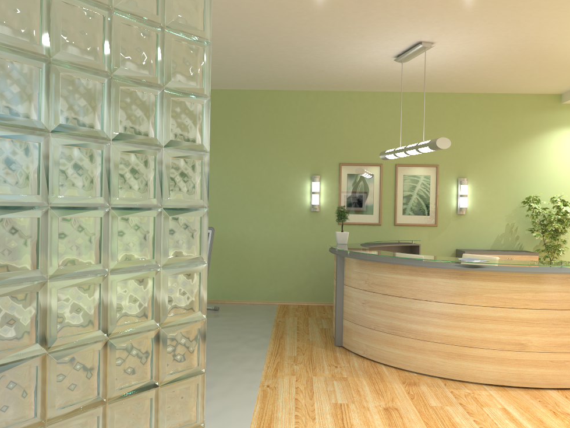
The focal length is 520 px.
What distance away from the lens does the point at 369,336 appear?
546cm

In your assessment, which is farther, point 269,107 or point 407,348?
point 269,107

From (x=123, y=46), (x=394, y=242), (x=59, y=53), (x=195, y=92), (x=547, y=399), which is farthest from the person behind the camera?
(x=394, y=242)

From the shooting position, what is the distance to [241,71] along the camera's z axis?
7297mm

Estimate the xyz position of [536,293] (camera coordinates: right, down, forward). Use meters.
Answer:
(2.27, 0.72, 4.65)

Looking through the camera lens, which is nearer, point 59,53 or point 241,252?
point 59,53

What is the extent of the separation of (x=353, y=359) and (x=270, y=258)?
3.24 m

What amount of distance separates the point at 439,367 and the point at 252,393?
1.82 m

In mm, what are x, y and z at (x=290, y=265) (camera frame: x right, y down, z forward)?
(95, 834, 8450)

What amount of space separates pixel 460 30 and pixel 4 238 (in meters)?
5.24

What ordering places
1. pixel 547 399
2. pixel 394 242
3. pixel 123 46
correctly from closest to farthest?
pixel 123 46 → pixel 547 399 → pixel 394 242

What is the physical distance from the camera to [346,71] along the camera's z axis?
23.5ft

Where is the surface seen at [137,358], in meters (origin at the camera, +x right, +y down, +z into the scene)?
(-0.48, 0.47, 1.67)

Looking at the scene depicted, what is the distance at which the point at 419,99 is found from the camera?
8352 millimetres

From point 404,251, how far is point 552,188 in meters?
2.65

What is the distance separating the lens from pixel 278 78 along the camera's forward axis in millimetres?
7651

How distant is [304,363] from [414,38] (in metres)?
3.72

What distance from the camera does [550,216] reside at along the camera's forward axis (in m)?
7.85

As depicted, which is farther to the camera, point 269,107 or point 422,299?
point 269,107

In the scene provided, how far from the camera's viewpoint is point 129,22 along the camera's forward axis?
63.4 inches

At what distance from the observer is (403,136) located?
8369mm

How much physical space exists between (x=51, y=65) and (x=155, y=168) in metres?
0.44

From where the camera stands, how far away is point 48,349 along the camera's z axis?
4.66 ft
